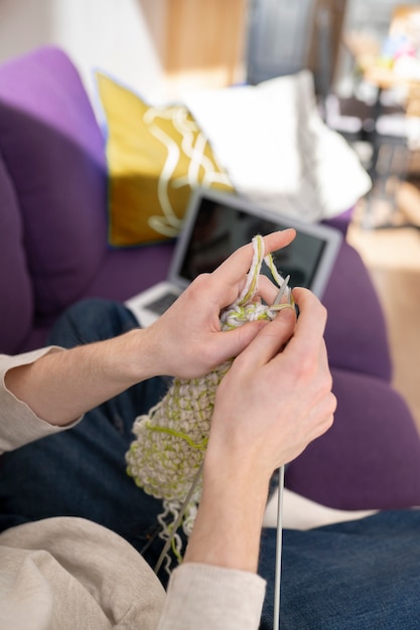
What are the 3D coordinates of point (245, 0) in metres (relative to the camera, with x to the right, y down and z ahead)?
(0.23, -2.09, 3.75)

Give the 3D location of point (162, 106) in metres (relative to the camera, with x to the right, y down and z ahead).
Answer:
(-0.14, -0.61, 1.66)

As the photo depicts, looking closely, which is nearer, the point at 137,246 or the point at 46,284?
the point at 46,284

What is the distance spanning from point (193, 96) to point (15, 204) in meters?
0.73

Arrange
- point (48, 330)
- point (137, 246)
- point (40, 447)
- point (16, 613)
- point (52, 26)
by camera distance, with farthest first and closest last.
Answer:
point (52, 26) > point (137, 246) > point (48, 330) > point (40, 447) > point (16, 613)

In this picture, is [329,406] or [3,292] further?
[3,292]

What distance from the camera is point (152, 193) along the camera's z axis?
4.96 feet

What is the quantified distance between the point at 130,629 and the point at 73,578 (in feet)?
0.28

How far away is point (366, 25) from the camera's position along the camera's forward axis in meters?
4.01

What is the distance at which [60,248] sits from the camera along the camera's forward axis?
1315mm

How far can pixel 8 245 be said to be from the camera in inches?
43.9

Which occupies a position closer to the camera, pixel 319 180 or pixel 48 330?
pixel 48 330

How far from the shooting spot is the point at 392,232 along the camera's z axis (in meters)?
2.77

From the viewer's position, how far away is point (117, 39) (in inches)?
102

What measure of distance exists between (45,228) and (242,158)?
2.05 feet

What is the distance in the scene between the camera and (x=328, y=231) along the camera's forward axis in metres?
1.20

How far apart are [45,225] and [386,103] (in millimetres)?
2390

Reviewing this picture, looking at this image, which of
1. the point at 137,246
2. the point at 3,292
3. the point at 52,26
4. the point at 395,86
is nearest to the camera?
the point at 3,292

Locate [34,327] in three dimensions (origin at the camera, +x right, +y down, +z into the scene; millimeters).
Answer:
(-408, 29, 1315)

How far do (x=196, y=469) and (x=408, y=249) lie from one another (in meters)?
2.23

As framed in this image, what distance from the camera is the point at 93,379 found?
0.63 metres

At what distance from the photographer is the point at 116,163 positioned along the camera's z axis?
1.49 m

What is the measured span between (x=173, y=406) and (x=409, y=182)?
10.3 feet
